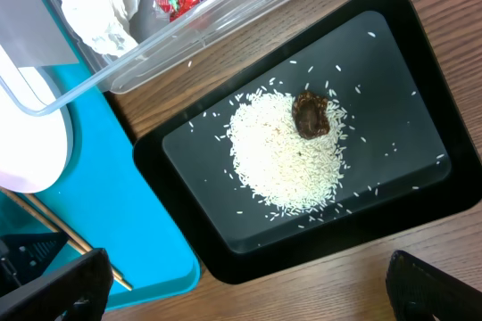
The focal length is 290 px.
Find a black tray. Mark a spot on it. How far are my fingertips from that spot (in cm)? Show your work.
Where the fingertips would meet: at (246, 265), depth: about 9.5 cm
Black tray: at (246, 246), depth: about 34.2 cm
Forward = object depth - fingertip depth = 34.2 - 9.5 = 24.7 cm
Right of the fingertips: about 0.0 cm
Down from the fingertips: about 6.8 cm
Straight-line distance = sqrt(forward^2 + right^2 + down^2) = sqrt(24.7^2 + 0.0^2 + 6.8^2) = 25.6 cm
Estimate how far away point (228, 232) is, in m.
0.341
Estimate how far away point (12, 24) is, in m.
0.235
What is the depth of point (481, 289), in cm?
29.3
